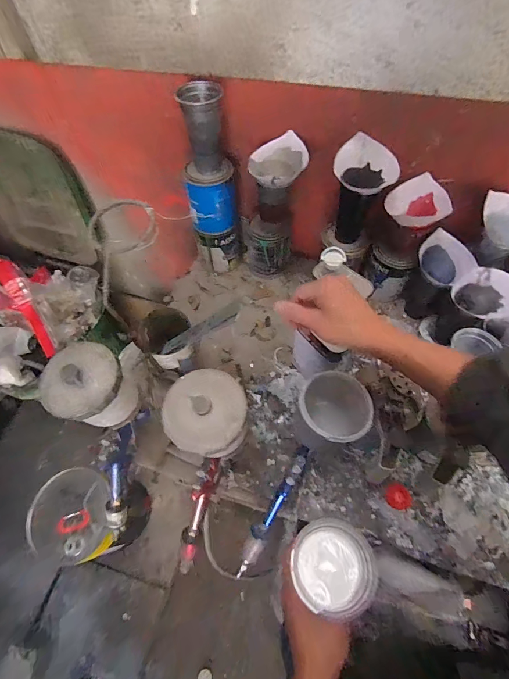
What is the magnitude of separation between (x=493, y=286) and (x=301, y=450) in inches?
19.16

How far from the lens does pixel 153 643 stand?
116.7 cm

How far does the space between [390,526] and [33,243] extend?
1.27m

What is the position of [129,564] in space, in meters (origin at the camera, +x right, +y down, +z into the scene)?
(-0.460, 0.827, 1.232)

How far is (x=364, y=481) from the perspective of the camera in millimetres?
618

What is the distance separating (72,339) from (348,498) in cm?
89.1

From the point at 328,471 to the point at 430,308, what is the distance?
1.371 ft

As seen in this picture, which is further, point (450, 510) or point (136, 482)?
point (136, 482)

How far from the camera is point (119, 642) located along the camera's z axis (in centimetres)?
115.5

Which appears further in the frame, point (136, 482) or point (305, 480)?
point (136, 482)

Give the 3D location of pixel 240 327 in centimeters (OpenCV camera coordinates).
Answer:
(-3.2, -2.9, 78.8)

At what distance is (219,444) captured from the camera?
0.38 metres

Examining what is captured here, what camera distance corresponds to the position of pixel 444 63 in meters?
0.51

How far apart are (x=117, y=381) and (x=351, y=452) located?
1.466 ft

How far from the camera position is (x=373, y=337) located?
35.9 centimetres

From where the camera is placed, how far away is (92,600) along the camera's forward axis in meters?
1.18

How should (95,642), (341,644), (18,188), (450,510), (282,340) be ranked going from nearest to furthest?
1. (341,644)
2. (450,510)
3. (282,340)
4. (18,188)
5. (95,642)

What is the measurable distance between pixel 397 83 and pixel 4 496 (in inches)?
73.93

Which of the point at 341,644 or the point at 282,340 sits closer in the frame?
the point at 341,644

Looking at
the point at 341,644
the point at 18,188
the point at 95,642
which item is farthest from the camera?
the point at 95,642

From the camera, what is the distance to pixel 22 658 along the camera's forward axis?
42.09 inches

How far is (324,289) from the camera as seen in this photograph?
1.258ft

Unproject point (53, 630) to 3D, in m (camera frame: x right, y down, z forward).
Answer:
(-0.673, 0.975, 1.124)
